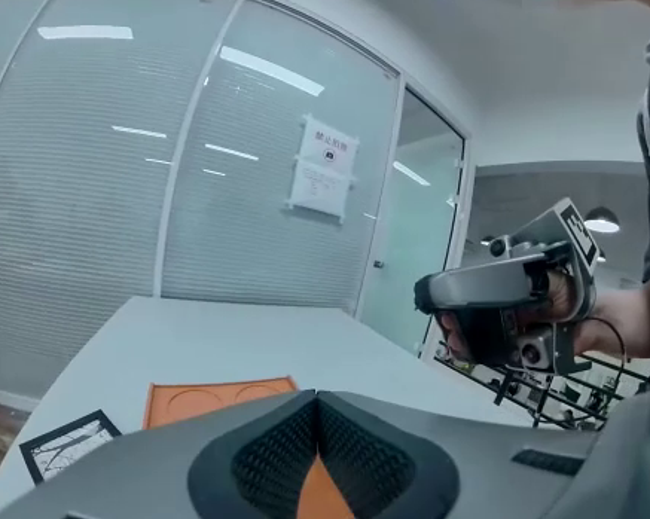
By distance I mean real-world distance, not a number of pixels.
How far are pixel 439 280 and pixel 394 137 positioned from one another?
4.736 feet

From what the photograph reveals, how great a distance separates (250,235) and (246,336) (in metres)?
0.499

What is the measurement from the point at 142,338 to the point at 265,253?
2.122 feet

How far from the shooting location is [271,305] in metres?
1.084

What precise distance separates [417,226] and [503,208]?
303.4 centimetres

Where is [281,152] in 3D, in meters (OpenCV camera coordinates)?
(-0.201, -0.511, 1.007)

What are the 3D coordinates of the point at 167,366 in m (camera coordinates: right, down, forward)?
(-0.360, 0.241, 0.413)

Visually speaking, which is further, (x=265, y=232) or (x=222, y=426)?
(x=265, y=232)

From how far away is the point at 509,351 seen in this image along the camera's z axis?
166 millimetres

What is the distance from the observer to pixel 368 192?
128.3 cm

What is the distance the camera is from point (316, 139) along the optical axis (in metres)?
1.073

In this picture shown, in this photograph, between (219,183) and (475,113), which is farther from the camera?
(475,113)

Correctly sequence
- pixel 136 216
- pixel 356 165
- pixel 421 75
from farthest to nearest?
pixel 421 75, pixel 356 165, pixel 136 216

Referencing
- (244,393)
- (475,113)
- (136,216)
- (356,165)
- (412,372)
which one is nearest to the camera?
(244,393)

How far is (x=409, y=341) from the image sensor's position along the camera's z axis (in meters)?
2.023

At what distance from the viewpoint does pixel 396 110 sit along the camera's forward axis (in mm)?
1288

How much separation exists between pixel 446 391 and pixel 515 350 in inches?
19.78

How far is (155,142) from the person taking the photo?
28.98 inches

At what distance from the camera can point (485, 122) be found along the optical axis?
1773mm

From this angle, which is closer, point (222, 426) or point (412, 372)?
point (222, 426)

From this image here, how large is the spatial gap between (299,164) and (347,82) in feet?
1.991

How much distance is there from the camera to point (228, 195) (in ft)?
3.032

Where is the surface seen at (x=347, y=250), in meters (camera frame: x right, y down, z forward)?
(0.127, -0.051, 1.272)
